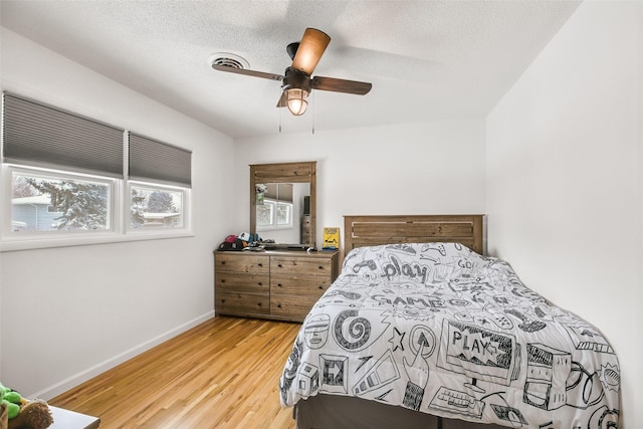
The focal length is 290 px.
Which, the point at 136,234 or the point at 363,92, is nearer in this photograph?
the point at 363,92

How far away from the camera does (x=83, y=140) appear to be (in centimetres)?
220

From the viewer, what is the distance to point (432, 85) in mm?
2523

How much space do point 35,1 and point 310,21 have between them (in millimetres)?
1473

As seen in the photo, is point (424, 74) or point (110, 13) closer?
point (110, 13)

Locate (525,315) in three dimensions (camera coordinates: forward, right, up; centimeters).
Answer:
(162, 116, -58)

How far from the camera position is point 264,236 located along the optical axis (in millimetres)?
4047

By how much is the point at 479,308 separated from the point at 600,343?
557mm

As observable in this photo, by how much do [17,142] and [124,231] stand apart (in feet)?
3.12

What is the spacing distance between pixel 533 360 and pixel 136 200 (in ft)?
10.6

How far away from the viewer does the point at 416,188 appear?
353cm

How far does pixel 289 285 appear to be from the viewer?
3443mm

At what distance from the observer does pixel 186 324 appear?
3207 mm

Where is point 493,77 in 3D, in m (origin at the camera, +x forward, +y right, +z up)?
(2.37, 1.43, 1.13)

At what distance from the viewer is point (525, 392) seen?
1377mm

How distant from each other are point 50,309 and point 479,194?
13.4 feet

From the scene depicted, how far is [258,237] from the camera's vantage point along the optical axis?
159 inches

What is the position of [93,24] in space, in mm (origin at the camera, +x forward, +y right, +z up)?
(1707, -1359, 1134)

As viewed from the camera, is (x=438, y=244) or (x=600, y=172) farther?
(x=438, y=244)

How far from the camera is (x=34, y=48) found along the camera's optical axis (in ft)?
6.22

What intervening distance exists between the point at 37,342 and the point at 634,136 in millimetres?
3520

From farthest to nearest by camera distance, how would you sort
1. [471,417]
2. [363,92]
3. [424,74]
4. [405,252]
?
[405,252] > [424,74] > [363,92] > [471,417]

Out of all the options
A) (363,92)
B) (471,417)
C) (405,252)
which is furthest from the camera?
(405,252)
